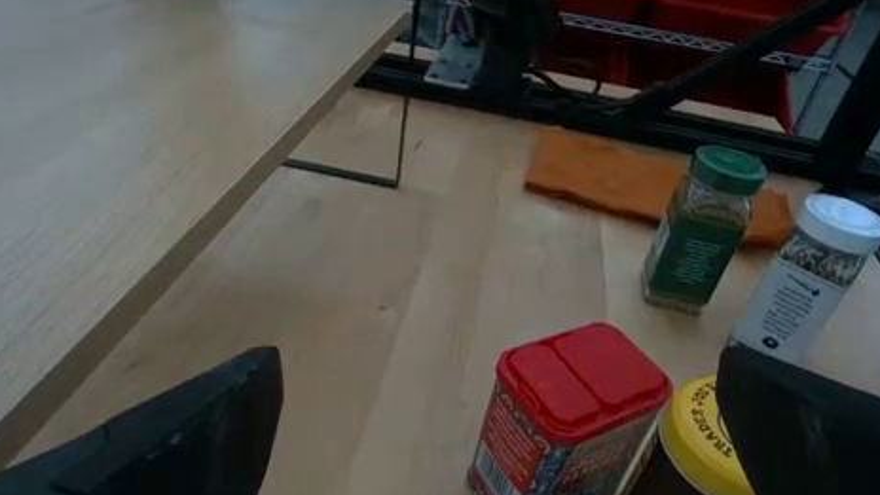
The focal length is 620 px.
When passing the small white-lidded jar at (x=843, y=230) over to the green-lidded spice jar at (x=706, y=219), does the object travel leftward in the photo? yes
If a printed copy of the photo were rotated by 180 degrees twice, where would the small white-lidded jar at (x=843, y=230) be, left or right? right
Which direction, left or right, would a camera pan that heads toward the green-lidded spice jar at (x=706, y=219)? right
